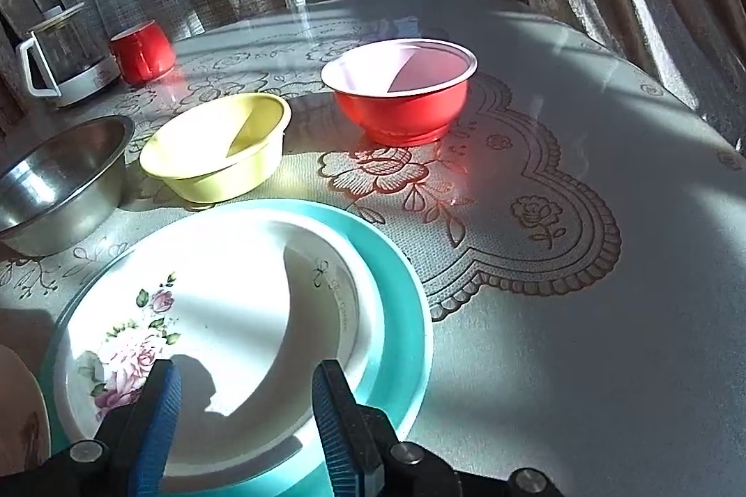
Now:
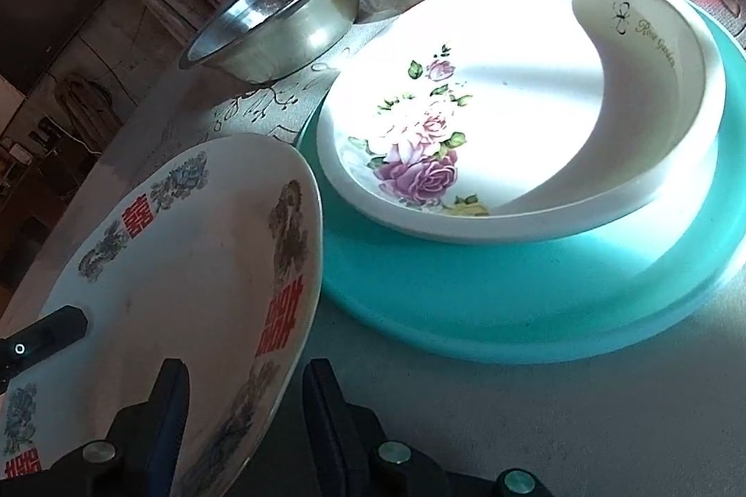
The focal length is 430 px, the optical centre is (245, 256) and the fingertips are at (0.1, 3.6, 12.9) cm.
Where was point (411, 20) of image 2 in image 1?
[150, 246]
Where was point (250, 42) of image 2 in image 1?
[20, 232]
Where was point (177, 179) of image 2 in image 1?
out of view
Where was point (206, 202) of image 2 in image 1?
out of view
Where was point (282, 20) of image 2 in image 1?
[49, 217]
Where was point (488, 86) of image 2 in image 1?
[193, 327]
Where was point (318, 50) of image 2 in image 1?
[81, 233]
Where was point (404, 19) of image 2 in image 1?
[146, 241]
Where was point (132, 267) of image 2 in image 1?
out of view
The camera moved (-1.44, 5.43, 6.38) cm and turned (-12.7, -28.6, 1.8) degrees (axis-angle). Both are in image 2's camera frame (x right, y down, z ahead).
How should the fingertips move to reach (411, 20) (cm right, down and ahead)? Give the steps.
Match in image 1: (150, 246)
Lens distortion: too large to triangulate
Depth ≈ 16.1 cm
Right of the camera ≈ 7.5 cm
Down from the camera ≈ -10.6 cm
Offset = (right, down, depth) - fingertips = (7.5, -10.6, 16.1) - (0.1, 3.6, 12.9) = (7.4, -14.2, 3.2) cm
Would the fingertips close on that exact spot? no
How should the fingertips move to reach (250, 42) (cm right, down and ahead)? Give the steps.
Match in image 1: (20, 232)
Lens distortion: too large to triangulate
Depth ≈ 25.0 cm
Right of the camera ≈ 0.3 cm
Down from the camera ≈ -13.6 cm
Offset = (right, down, depth) - fingertips = (0.3, -13.6, 25.0) - (0.1, 3.6, 12.9) = (0.2, -17.2, 12.1) cm
Would the fingertips close on that exact spot? no
